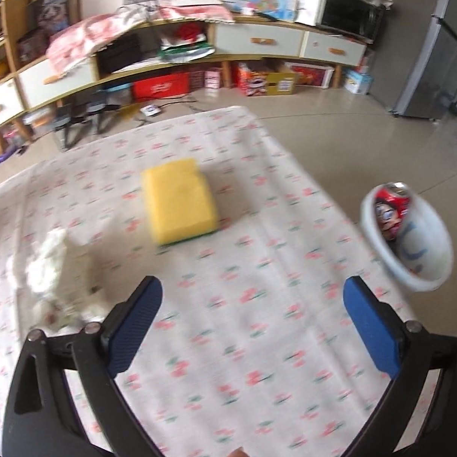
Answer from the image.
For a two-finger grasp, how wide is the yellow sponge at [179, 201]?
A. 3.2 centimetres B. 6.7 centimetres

B. 6.7 centimetres

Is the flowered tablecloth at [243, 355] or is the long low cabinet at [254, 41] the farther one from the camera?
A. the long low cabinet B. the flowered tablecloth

A. the long low cabinet

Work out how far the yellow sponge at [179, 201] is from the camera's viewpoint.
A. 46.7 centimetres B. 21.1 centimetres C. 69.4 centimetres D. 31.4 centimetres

B. 21.1 centimetres

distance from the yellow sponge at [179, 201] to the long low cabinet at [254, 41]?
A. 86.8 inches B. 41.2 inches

B. 41.2 inches

